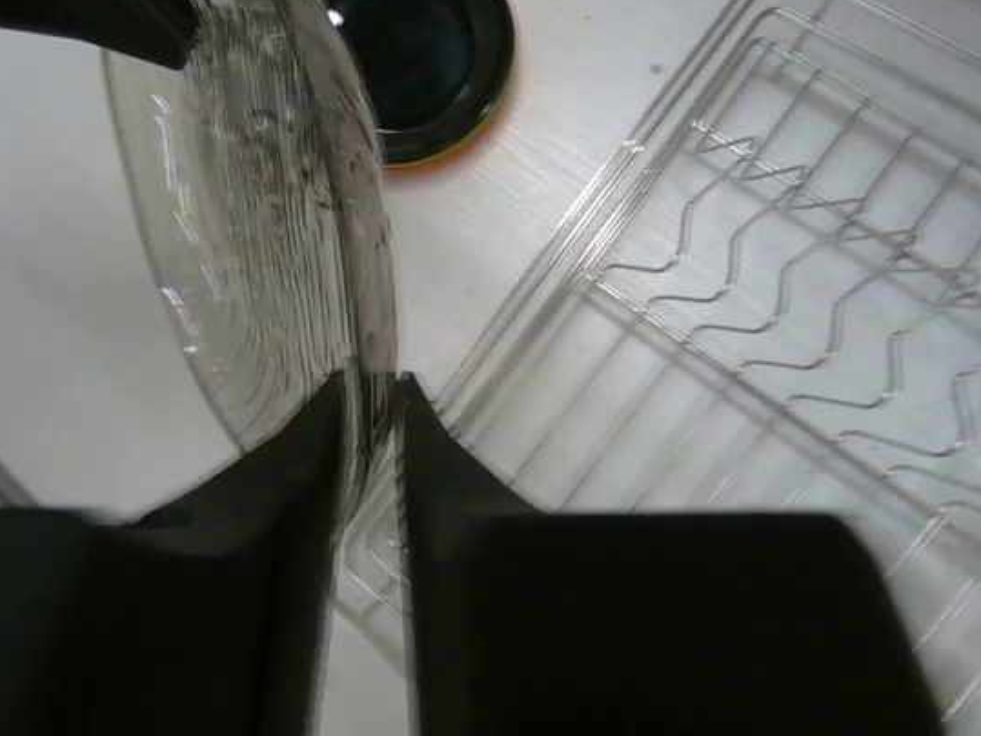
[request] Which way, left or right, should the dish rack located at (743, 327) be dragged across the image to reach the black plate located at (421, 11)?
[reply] left
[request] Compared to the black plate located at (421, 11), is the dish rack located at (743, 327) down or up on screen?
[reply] down
